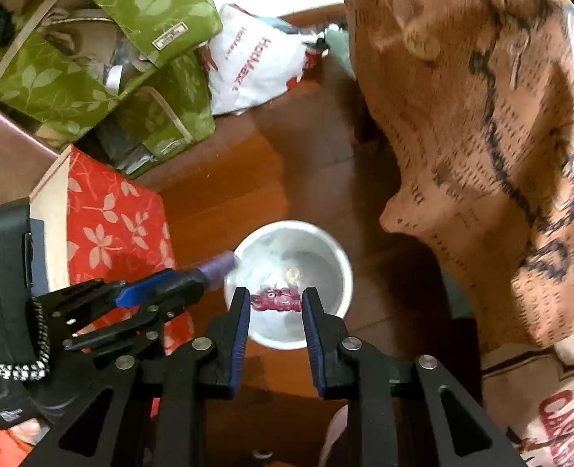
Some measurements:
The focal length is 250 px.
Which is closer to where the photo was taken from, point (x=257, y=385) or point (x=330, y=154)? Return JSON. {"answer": "point (x=257, y=385)"}
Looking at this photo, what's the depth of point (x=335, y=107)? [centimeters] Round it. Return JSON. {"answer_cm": 61}
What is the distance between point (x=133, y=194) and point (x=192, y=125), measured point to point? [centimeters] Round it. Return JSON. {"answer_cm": 24}
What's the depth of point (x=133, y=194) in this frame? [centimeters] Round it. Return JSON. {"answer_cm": 50}
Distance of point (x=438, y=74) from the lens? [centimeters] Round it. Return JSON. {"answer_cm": 15}
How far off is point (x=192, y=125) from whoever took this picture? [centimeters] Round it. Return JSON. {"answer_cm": 60}
